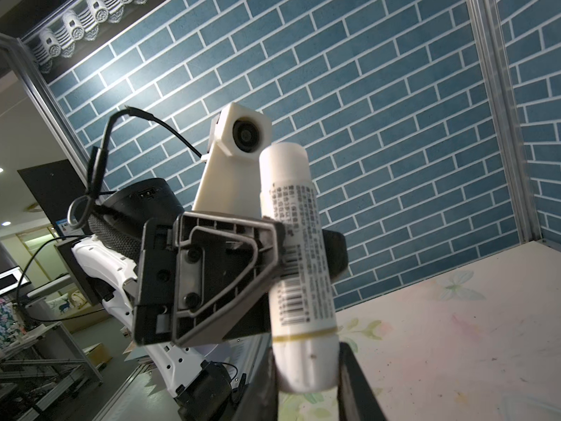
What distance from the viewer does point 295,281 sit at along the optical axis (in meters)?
0.085

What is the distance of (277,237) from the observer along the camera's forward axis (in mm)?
85

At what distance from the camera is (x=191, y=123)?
2.135 ft

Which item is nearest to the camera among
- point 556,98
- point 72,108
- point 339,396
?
point 339,396

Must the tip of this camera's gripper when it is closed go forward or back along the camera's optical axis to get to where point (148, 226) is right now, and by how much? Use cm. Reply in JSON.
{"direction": "forward", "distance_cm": 5.4}

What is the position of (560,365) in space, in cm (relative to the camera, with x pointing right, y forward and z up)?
(39.9, 28.7, -20.6)

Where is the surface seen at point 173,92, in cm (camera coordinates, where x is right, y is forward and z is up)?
(-26.6, 64.2, 27.6)

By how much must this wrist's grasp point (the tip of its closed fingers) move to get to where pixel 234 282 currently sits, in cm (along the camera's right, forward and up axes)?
(-2.8, 0.9, 2.6)

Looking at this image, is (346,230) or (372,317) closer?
(372,317)

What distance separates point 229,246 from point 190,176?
1.964 ft

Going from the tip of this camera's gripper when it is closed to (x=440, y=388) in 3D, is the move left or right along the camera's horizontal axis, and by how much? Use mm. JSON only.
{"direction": "right", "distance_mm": 246}

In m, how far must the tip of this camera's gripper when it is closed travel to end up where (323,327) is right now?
0.020

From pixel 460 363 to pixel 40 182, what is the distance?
109.6cm

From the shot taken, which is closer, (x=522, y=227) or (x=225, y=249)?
(x=225, y=249)

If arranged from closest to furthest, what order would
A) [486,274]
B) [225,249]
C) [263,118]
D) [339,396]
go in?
[339,396]
[225,249]
[263,118]
[486,274]

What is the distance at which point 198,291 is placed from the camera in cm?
12.6

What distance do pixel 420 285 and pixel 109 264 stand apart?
0.635 metres

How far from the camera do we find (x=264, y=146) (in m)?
0.175

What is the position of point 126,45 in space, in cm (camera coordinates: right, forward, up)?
(-37.0, 63.7, 37.4)

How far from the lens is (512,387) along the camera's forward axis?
295mm

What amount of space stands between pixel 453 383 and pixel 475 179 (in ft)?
1.503

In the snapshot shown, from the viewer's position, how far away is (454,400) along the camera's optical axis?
31.8 cm

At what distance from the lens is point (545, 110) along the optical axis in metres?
0.429

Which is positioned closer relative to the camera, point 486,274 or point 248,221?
point 248,221

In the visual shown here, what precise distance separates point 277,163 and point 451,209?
26.02 inches

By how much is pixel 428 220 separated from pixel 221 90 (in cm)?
62.3

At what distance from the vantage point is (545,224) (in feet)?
1.677
